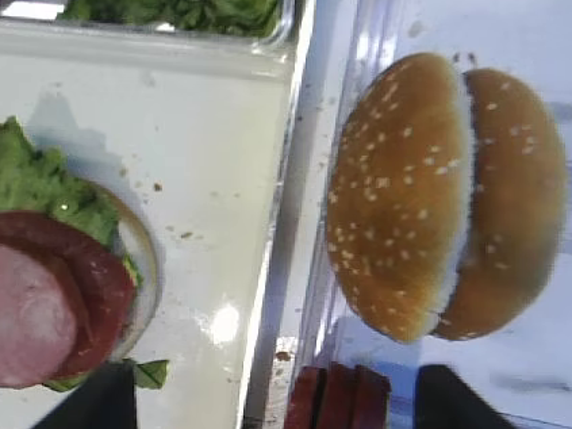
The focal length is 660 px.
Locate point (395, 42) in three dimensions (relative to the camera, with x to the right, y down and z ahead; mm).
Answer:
(44, -70, 271)

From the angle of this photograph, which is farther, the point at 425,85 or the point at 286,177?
the point at 286,177

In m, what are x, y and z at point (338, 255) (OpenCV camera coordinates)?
(0.018, 0.014, 0.219)

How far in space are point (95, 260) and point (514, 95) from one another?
0.174 metres

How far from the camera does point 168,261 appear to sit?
296 millimetres

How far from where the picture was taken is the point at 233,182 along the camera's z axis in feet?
0.941

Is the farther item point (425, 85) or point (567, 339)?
point (567, 339)

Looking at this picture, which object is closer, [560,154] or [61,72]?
[560,154]

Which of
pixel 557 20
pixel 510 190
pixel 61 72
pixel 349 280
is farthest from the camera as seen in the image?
pixel 61 72

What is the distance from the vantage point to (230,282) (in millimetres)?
293

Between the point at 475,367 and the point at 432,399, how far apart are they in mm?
191

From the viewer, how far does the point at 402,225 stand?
18.9 cm

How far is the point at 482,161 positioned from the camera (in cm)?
19.6

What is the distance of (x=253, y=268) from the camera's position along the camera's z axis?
0.290 meters

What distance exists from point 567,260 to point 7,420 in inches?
10.54

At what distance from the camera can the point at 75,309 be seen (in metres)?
0.261

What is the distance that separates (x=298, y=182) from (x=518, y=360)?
0.392ft

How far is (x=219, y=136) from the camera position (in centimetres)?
28.6

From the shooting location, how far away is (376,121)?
206mm

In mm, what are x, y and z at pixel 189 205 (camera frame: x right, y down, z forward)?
(-43, -4, 291)

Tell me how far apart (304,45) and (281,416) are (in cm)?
16.3

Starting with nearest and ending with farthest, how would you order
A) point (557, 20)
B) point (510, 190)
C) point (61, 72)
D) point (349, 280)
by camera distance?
point (510, 190) → point (349, 280) → point (557, 20) → point (61, 72)

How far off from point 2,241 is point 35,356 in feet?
0.156
